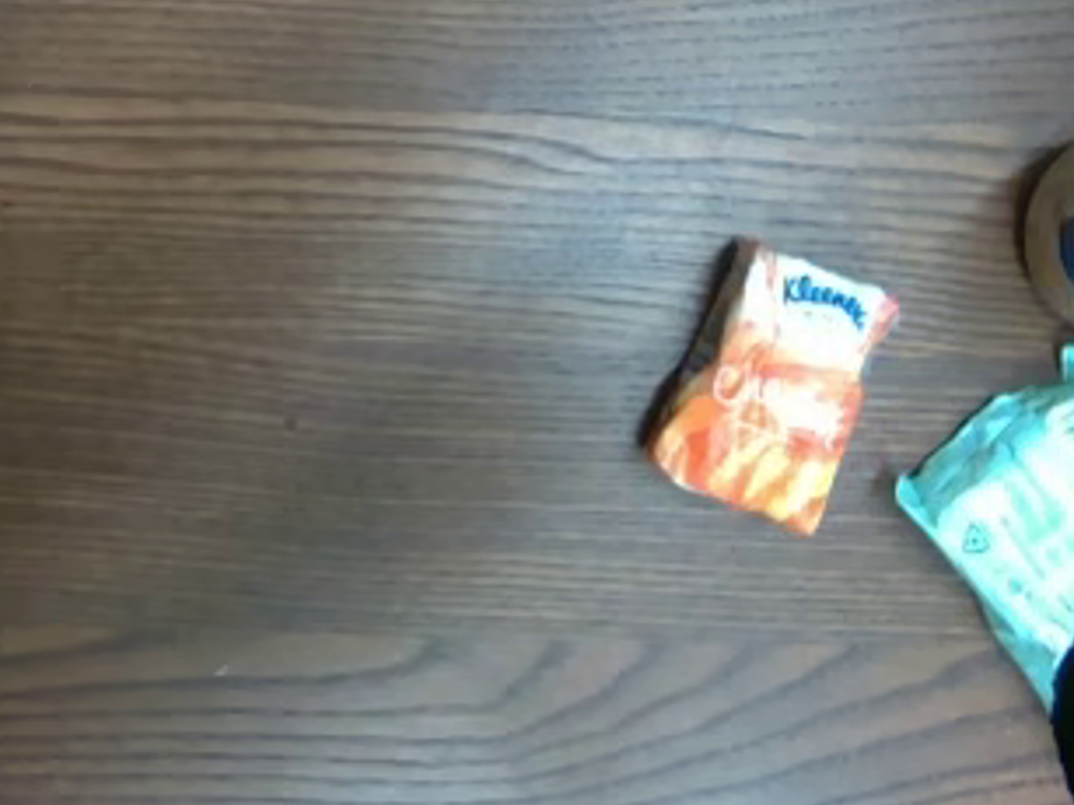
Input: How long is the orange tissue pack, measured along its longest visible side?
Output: 72 millimeters
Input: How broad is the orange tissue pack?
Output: 50 millimeters
